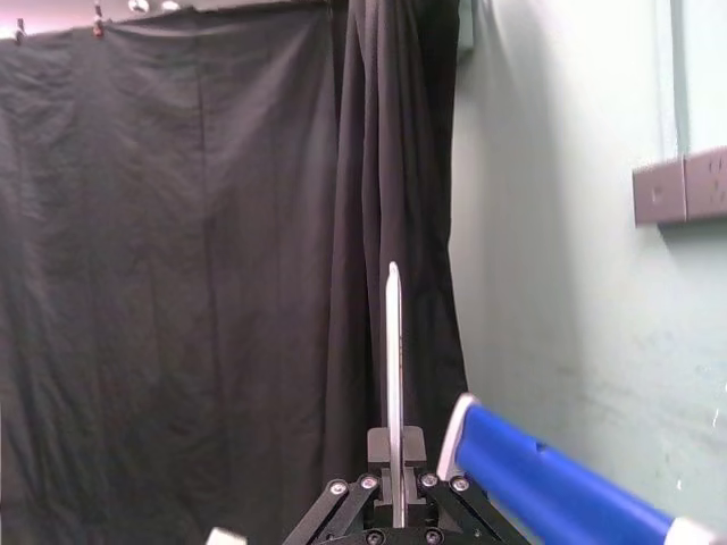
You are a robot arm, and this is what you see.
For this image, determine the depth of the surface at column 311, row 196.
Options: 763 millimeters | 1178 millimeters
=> 1178 millimeters
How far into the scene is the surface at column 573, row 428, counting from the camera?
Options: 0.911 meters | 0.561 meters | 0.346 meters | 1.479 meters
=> 0.911 meters
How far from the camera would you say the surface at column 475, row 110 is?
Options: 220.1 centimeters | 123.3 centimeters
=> 123.3 centimeters
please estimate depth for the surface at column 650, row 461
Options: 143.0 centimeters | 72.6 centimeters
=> 72.6 centimeters
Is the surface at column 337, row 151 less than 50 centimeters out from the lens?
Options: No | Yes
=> No
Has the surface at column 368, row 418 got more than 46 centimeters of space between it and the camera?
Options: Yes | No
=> Yes
